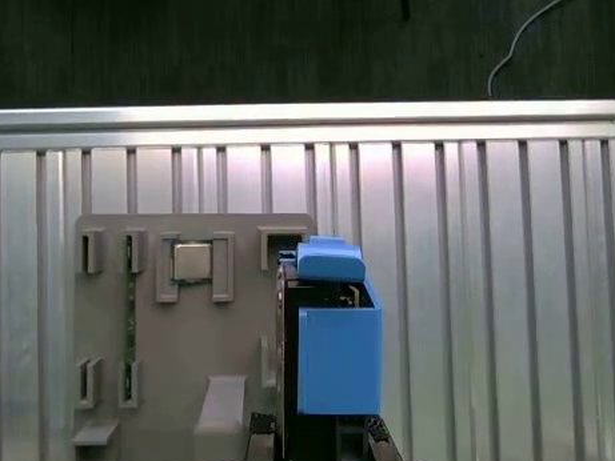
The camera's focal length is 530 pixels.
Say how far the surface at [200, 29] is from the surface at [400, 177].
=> Just about 97.1 centimeters.
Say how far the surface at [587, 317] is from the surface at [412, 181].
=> Just about 20.5 centimeters.
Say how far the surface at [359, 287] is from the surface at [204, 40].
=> Just about 127.3 centimeters.
